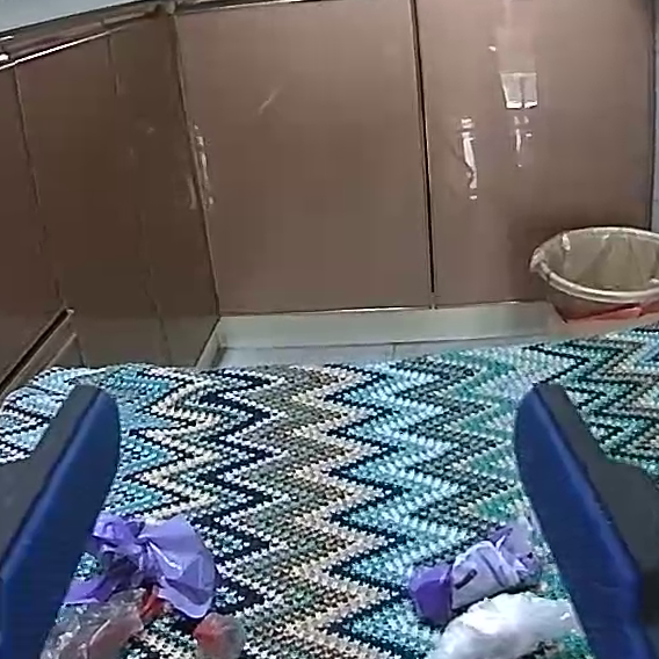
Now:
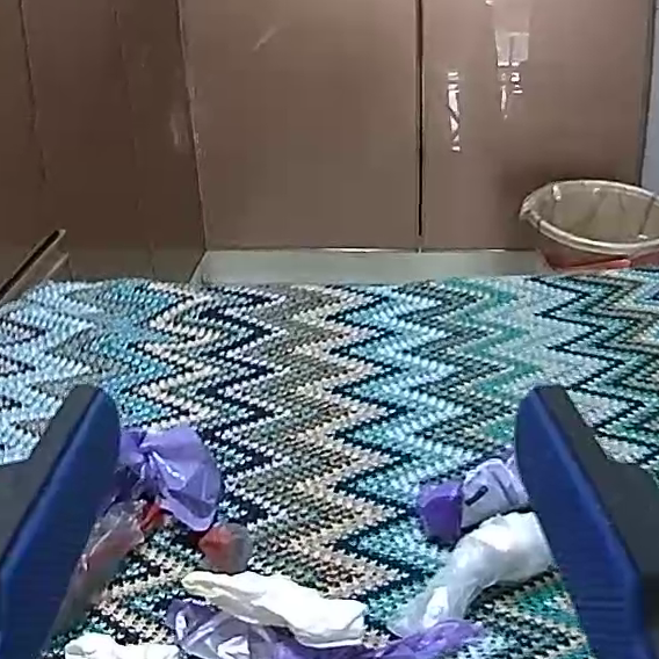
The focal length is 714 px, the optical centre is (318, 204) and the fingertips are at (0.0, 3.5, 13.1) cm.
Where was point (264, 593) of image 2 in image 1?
out of view
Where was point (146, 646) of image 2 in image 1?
out of view
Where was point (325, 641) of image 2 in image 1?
out of view
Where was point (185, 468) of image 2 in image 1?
[182, 558]
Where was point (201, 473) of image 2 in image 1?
[197, 563]
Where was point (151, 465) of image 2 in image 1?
[149, 556]
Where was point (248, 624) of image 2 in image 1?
out of view
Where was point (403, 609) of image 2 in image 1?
out of view
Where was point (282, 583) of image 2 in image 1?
out of view
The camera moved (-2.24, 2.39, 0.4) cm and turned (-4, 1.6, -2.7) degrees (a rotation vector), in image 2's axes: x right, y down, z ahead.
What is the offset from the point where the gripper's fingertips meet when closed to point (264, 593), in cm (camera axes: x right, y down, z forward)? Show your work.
Match in image 1: out of view, so can't triangulate
Estimated depth ≈ 25.1 cm
Right of the camera ≈ -2.1 cm
Down from the camera ≈ 15.3 cm
From the fingertips = (right, down, depth) - fingertips = (-2.1, 15.3, 25.1) - (0.0, 3.5, 13.1) = (-2.1, 11.8, 12.0) cm
Would the fingertips close on that exact spot? no
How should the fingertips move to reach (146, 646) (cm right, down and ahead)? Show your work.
Match in image 1: out of view, so can't triangulate
Estimated depth ≈ 25.7 cm
Right of the camera ≈ -7.3 cm
Down from the camera ≈ 19.0 cm
From the fingertips = (right, down, depth) - fingertips = (-7.3, 19.0, 25.7) - (0.0, 3.5, 13.1) = (-7.3, 15.5, 12.6) cm
Would the fingertips close on that exact spot? no
